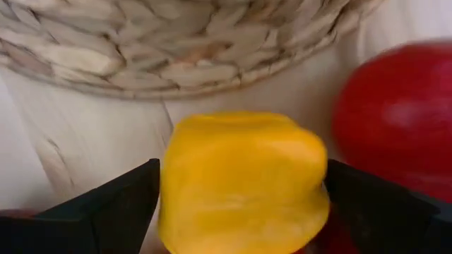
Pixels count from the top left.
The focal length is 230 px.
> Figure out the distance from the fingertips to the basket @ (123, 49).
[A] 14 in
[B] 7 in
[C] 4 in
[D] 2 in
[C] 4 in
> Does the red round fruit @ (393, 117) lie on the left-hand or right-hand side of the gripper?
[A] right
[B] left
[A] right
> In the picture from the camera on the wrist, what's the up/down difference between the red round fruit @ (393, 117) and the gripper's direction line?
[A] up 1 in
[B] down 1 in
[A] up 1 in
